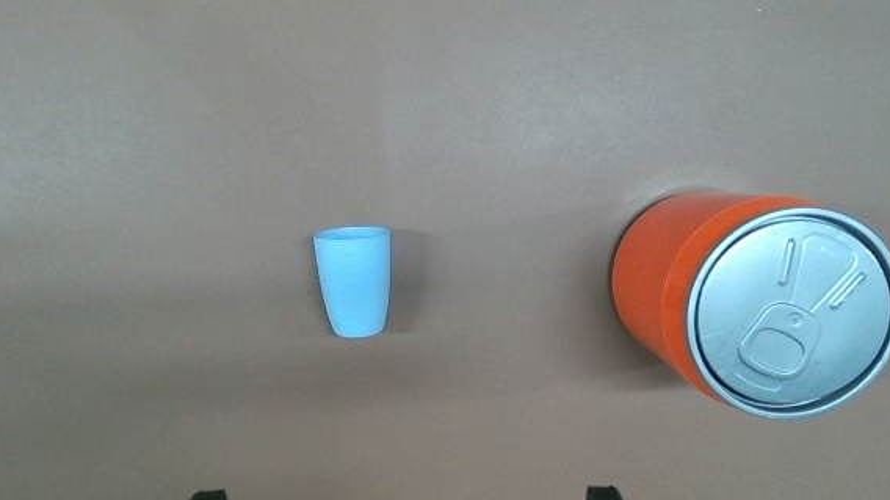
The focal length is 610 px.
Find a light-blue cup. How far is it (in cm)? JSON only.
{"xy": [353, 254], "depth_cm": 60.2}
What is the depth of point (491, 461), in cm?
70.6
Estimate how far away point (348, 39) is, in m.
0.632
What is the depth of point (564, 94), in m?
0.638
